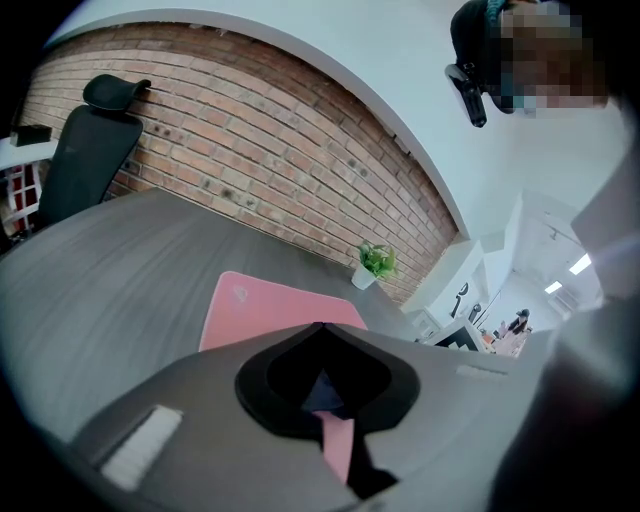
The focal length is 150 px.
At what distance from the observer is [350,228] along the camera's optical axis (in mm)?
727

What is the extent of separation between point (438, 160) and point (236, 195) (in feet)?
2.937

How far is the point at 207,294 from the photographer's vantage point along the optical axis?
23.0 cm

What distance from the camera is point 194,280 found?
23.5 cm

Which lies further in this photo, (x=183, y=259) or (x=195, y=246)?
(x=195, y=246)

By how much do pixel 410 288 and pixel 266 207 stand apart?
48.78 inches

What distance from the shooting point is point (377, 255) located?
0.635m

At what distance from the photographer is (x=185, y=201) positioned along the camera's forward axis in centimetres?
44.1

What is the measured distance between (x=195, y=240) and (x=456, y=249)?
1.615 metres

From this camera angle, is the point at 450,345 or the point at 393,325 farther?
the point at 393,325

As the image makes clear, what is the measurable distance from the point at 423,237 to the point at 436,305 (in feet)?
2.120

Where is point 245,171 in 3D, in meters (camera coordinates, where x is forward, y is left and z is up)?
(0.489, 0.284, 0.300)

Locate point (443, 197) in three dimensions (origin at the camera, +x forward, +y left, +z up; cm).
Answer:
(73.4, -73.5, 32.8)

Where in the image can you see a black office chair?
(85, 140)

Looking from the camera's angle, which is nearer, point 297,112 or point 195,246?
point 195,246

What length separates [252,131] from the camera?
430 millimetres

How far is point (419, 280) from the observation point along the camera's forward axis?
114.8 centimetres

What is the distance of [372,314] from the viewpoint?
50.7 centimetres
